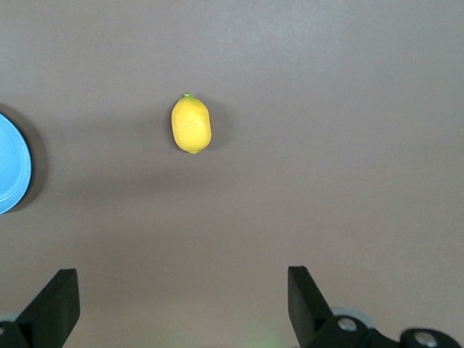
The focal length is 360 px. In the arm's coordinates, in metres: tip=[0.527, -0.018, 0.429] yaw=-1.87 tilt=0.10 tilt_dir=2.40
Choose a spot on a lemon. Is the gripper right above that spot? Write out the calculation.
Lemon: pixel (191, 125)
Going straight down, the gripper lands at: (208, 129)
Error right in the image ≈ -0.025 m
Error up in the image ≈ 0.007 m
Image right, in the arm's axes = (cos(yaw), sin(yaw)) = (cos(-1.87), sin(-1.87)) = (-0.295, -0.956)
Image up, in the arm's axes = (-sin(yaw), cos(yaw)) = (0.956, -0.295)
Move = error right × image right + error up × image up = -0.025 × (-0.295, -0.956) + 0.007 × (0.956, -0.295) = (0.014, 0.022) m
Goal = tip + move = (0.527, -0.018) + (0.014, 0.022) = (0.541, 0.004) m
Distance to move = √(0.014² + 0.022²) = 0.026 m
Lined up (within 0.02 m)? 0.026 ≥ 0.02, so no
